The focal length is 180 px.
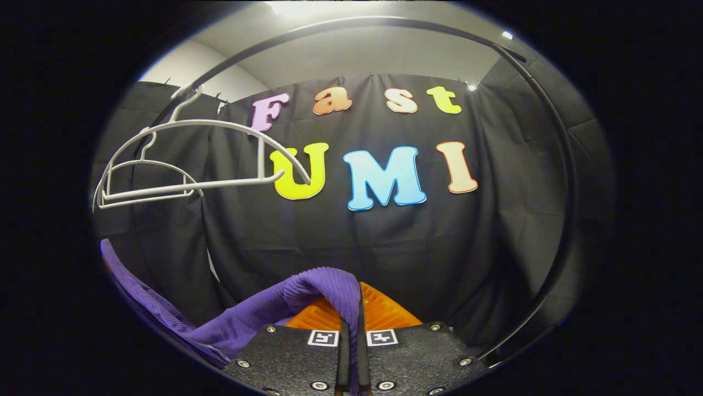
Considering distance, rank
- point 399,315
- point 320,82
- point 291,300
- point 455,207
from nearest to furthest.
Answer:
point 399,315 → point 291,300 → point 455,207 → point 320,82

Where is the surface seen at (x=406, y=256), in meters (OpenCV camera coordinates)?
(0.235, 0.269, 0.718)

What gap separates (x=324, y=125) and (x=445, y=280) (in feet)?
3.569

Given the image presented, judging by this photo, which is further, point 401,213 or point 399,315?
point 401,213

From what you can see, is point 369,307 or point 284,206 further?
point 284,206

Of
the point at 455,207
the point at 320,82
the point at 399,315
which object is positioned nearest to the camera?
the point at 399,315

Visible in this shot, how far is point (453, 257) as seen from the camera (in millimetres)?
699

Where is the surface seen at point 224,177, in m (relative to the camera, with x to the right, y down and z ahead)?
(-0.758, -0.161, 0.829)

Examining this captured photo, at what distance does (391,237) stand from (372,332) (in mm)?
691

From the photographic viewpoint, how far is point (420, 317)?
0.711 metres

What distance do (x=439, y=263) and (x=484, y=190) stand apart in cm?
45.7

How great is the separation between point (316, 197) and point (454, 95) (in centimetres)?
108.2

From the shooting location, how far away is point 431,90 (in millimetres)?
789

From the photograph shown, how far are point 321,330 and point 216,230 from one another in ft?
3.547

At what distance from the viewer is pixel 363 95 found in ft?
2.718

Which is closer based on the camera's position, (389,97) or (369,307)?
(369,307)

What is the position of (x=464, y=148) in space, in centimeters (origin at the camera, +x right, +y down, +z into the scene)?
(57.2, -30.7, 72.7)

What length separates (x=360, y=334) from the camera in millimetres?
68

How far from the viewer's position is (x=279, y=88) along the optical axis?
2.921 feet

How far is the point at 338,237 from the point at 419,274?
427 millimetres

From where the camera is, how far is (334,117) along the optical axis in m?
0.841

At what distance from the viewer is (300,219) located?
78.9 cm

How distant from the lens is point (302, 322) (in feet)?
0.258
